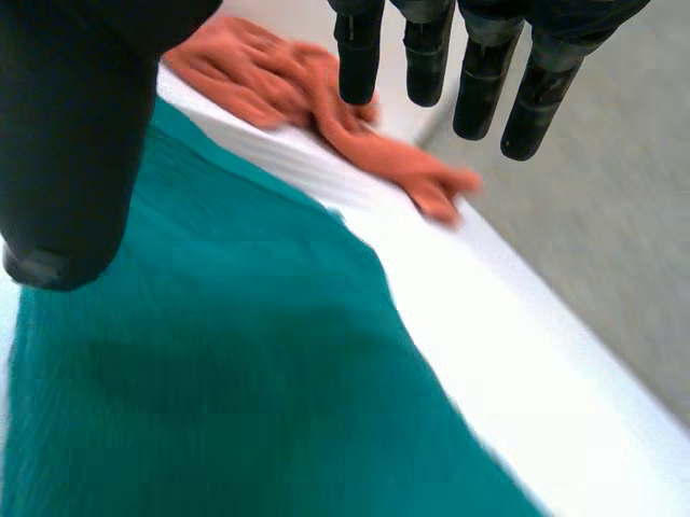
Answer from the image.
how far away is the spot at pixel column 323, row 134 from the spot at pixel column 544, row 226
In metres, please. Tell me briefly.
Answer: It comes to 0.388 meters.
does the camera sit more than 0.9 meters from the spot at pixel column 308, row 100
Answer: No.
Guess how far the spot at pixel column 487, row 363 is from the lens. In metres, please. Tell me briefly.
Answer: It's 0.332 meters away.
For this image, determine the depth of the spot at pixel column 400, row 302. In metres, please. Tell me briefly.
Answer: I'd say 0.329 meters.
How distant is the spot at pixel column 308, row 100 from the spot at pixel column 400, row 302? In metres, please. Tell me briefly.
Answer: Roughly 0.279 meters.
